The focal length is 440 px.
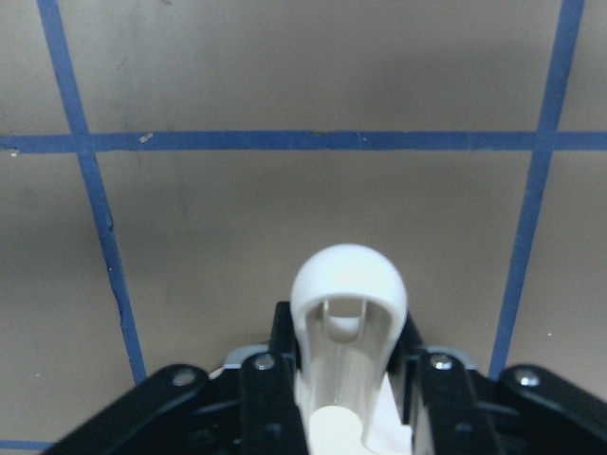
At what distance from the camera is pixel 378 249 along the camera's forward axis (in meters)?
0.247

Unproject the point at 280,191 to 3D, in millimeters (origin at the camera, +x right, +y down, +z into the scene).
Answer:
(-15, -19, 238)

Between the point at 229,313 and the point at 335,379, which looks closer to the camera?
the point at 335,379

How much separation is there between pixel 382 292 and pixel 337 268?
0.014 metres

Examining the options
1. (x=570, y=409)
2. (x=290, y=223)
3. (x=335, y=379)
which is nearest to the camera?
(x=570, y=409)

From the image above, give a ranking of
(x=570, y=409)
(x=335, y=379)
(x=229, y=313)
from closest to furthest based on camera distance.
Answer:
(x=570, y=409), (x=335, y=379), (x=229, y=313)

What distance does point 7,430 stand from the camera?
0.317 m

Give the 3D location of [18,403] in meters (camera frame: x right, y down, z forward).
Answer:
(-0.204, 0.125, 0.307)

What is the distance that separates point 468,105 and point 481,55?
23 mm

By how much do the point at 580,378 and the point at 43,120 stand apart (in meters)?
0.347

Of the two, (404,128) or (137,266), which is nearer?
(404,128)

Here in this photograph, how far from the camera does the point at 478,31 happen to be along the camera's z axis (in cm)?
20.3

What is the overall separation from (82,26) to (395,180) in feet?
0.571

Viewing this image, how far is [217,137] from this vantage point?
0.753 feet

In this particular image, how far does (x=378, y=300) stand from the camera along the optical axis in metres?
0.122

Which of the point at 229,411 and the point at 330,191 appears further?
the point at 330,191

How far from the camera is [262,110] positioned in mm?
223

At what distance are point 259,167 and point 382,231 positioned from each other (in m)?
0.076

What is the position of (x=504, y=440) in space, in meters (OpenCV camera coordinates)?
(0.047, 0.051, 0.104)

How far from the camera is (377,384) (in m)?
0.149

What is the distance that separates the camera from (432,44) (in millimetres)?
207

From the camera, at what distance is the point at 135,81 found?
222mm

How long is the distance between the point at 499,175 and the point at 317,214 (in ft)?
0.319
